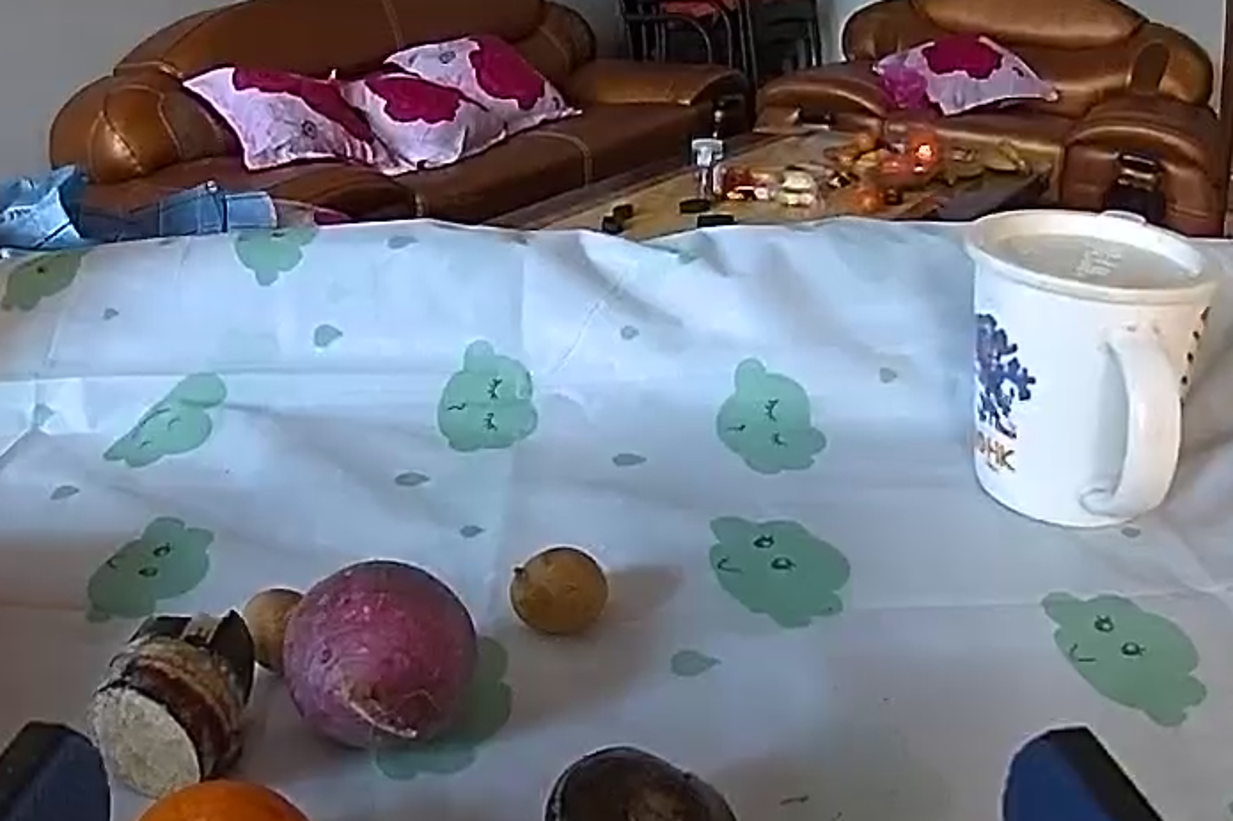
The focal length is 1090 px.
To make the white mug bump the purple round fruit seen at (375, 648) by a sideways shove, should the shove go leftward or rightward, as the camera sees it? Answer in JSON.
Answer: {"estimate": "leftward"}
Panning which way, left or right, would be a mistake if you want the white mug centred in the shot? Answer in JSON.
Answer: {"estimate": "left"}
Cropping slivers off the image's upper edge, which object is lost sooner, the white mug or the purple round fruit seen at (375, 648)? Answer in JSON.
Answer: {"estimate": "the white mug"}
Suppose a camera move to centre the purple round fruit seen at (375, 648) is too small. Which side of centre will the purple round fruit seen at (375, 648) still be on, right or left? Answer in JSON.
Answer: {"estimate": "left"}
